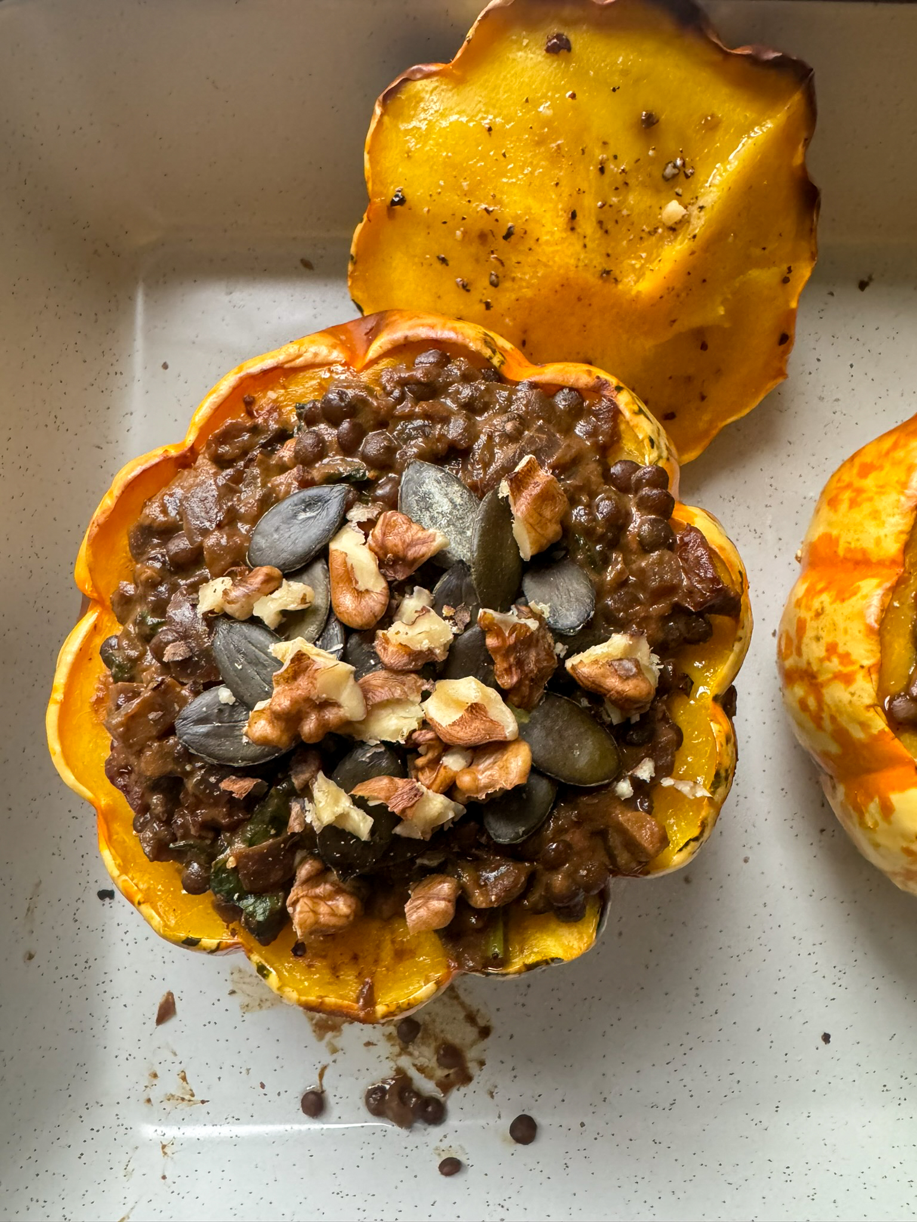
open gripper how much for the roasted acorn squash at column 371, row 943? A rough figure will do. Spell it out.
one hundred ten millimetres
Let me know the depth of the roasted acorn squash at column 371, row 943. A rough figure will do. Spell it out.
two hundred twenty millimetres
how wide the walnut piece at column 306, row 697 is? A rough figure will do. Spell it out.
fifteen millimetres
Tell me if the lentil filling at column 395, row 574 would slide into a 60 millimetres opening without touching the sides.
no
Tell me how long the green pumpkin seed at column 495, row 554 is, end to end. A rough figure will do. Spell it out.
eighteen millimetres
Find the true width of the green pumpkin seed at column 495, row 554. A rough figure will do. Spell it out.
seven millimetres
